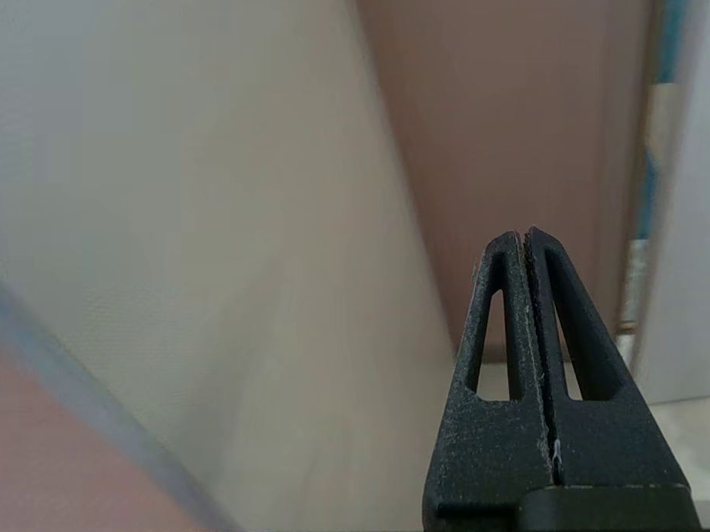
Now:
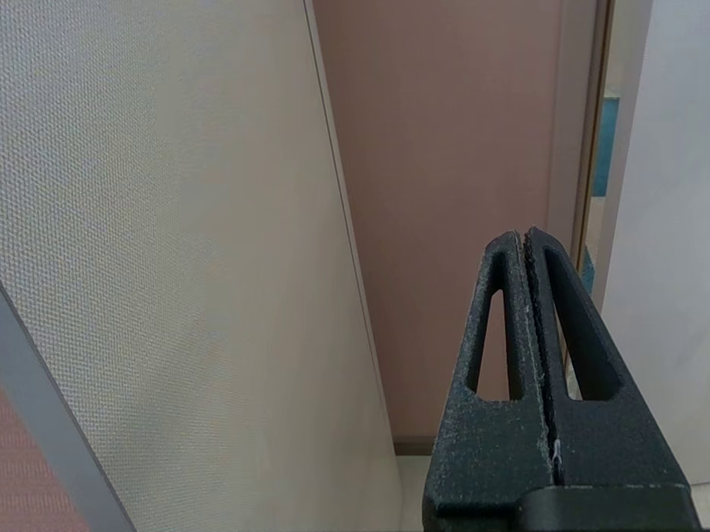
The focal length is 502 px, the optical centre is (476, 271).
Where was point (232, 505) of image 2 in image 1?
[295, 445]
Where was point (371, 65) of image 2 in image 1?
out of view
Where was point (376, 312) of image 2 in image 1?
[427, 226]
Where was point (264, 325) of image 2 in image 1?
[307, 267]
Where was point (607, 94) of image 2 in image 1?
out of view
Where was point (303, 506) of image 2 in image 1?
[367, 428]
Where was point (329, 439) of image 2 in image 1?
[388, 362]
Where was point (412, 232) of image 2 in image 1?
[457, 141]
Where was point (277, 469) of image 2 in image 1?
[337, 402]
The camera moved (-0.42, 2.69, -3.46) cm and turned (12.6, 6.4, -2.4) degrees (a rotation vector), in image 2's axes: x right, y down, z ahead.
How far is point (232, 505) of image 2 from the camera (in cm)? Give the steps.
Match in image 1: (295, 445)
Lens distortion: small
Without the rotation = (295, 445) rotated by (-12.6, -6.4, 2.4) degrees = (192, 584)
Disparity in y = 584 - 505 = 79 px
Pixels from centre = 584 - 271 = 313 px
Depth = (focal length × move down - pixels from centre × move ahead) / disparity = (502 × 2.69 - 313 × (-3.46)) / 79 = (1350.38 - (-1082.98)) / 79 = 2433.36 / 79 = 30.8 cm
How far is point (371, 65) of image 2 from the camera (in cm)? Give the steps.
Match in image 1: out of view, so can't triangulate
Depth by eye ≈ 53.5 cm
